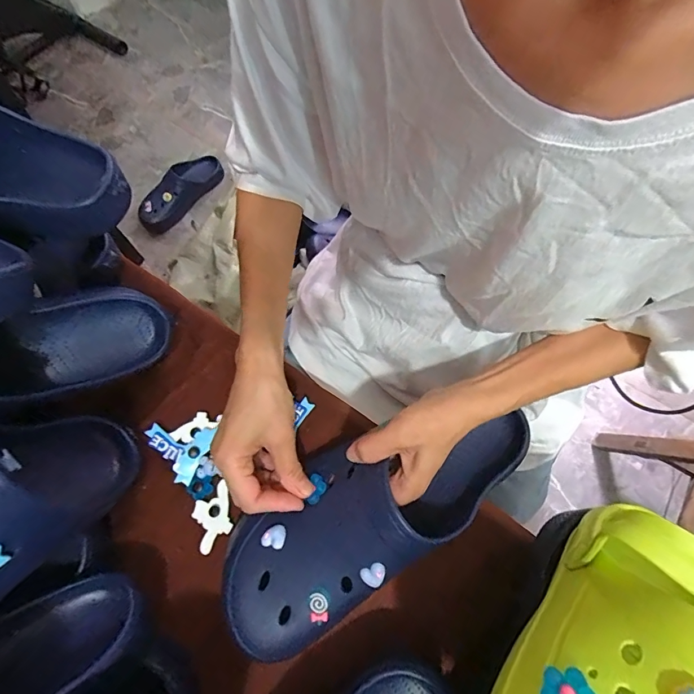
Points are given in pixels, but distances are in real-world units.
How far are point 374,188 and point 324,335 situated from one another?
0.882ft

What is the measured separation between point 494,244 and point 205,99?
1.640m

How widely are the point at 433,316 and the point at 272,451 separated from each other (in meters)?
0.232

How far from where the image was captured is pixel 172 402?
0.439 meters

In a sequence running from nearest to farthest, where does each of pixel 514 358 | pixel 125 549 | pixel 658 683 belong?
pixel 658 683 < pixel 514 358 < pixel 125 549

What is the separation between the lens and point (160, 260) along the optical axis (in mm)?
1239

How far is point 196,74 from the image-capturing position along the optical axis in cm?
158.5

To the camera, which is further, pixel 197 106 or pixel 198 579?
pixel 197 106

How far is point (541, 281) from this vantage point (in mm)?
276

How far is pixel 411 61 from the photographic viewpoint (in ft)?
0.702

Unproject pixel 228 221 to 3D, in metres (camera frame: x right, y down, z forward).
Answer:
(-0.339, -0.359, 1.183)

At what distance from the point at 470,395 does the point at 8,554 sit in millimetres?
327

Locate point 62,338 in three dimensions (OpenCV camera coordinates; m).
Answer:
(-0.270, -0.008, 0.394)

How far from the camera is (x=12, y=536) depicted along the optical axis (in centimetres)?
25.2

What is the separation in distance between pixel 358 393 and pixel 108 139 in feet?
4.499

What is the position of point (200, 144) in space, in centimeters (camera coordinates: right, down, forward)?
(-50.9, -70.5, 143.8)

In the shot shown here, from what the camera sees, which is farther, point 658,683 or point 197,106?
point 197,106

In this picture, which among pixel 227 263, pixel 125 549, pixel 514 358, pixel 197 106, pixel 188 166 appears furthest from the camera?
pixel 197 106

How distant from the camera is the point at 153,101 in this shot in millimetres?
1504

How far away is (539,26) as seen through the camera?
0.539 ft

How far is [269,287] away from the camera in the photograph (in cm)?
36.9

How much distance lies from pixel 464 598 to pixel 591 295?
0.293 m

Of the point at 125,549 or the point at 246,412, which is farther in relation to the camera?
the point at 125,549
